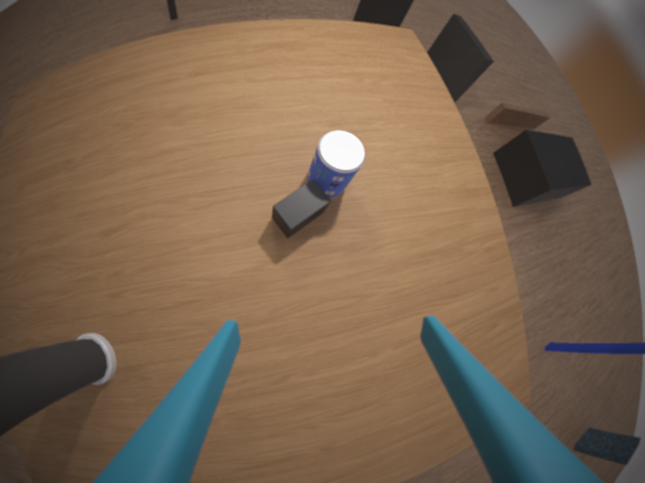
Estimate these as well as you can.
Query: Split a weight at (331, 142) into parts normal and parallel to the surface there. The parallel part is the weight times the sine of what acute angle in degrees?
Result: 0
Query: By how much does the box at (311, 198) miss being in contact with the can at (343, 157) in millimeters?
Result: 9
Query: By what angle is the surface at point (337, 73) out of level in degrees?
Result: 0
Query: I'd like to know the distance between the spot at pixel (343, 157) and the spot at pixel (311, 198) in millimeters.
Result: 79
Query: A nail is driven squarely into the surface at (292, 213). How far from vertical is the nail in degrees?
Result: 0
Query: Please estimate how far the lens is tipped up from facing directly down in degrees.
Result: 17
